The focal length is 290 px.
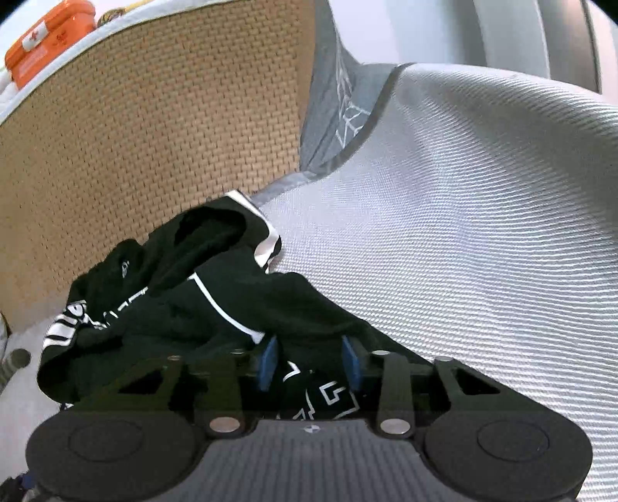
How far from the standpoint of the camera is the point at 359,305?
0.269 m

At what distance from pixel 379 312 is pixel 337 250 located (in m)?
0.100

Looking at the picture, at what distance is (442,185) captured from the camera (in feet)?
0.984

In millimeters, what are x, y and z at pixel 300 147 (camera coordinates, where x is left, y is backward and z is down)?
(19, -469, -217)

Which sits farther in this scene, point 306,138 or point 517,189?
point 306,138

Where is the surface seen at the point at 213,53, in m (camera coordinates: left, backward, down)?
(0.168, -0.365, -0.375)

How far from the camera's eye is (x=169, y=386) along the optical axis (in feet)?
0.218

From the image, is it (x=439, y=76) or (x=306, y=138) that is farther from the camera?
(x=306, y=138)

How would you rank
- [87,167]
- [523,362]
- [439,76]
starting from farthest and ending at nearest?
[87,167] > [439,76] > [523,362]

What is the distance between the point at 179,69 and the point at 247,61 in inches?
4.70

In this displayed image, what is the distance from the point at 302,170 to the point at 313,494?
1.584ft

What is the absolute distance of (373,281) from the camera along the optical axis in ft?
0.923

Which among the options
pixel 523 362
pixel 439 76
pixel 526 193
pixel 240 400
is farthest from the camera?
pixel 439 76

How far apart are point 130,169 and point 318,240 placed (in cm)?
35.4

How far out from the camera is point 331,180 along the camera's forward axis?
0.437 meters

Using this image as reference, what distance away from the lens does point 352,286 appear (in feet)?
0.941

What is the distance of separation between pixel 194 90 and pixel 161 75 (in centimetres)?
7.0

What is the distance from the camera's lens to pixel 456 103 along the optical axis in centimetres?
27.8

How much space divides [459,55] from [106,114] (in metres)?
0.971

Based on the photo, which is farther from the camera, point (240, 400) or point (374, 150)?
point (374, 150)

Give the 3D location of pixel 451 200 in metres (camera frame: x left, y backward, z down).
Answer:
(-0.157, -0.285, -0.079)

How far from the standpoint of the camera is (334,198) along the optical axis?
0.400 meters

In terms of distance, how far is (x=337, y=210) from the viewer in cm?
37.9
